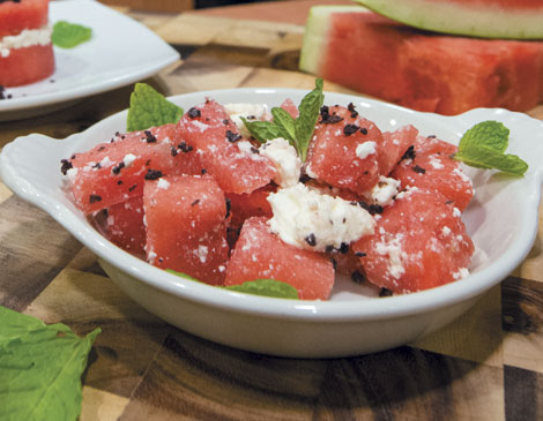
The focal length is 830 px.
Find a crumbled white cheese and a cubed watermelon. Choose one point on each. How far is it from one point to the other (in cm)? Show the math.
Crumbled white cheese: at (317, 219), depth ≈ 26.3 cm
Cubed watermelon: at (127, 166), depth ≈ 27.6 cm
Difference in the image plane ≈ 6.5 cm
Depth difference = 27.6 − 26.3 = 1.3 cm
Distance = √(difference in the image plane² + depth difference²) = √(6.5² + 1.3²) = 6.6 cm
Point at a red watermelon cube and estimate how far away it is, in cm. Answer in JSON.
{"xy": [416, 243], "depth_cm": 26.8}
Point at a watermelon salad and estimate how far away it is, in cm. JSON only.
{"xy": [280, 198], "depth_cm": 27.2}
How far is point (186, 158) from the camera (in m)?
0.288
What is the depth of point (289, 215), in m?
0.267
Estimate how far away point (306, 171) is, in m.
0.287
